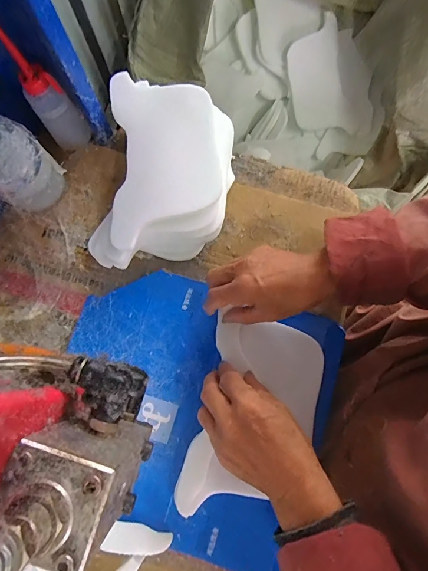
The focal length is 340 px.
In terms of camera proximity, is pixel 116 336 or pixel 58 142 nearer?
pixel 116 336

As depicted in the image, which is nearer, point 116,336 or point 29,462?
point 29,462

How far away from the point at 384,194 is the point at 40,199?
0.58 meters

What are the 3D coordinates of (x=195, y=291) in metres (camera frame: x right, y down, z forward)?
(-0.024, 0.007, 0.445)

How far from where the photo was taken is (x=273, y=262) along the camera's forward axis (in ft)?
1.17

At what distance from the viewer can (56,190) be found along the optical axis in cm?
45.9

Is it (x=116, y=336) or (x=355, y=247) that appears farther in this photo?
(x=116, y=336)

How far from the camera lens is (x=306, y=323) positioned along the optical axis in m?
0.43

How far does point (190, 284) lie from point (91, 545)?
1.135 ft

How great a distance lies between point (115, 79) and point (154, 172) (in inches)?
6.29

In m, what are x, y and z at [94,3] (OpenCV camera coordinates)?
(-0.233, -0.546, 0.668)

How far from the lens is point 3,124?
36.9cm

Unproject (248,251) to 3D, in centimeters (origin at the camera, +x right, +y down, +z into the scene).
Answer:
(4.6, -4.5, 46.0)

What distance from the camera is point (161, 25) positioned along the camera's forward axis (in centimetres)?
67.2

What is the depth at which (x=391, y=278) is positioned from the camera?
325 millimetres

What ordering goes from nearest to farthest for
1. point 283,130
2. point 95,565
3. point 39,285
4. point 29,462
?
1. point 29,462
2. point 95,565
3. point 39,285
4. point 283,130

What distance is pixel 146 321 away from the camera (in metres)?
0.44

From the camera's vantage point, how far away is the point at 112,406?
143 millimetres

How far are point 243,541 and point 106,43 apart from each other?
3.011 ft

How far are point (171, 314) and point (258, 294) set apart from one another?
13.8cm

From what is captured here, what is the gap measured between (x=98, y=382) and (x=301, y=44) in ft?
2.80

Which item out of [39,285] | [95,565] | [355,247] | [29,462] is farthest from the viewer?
[39,285]

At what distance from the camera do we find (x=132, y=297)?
1.457 feet
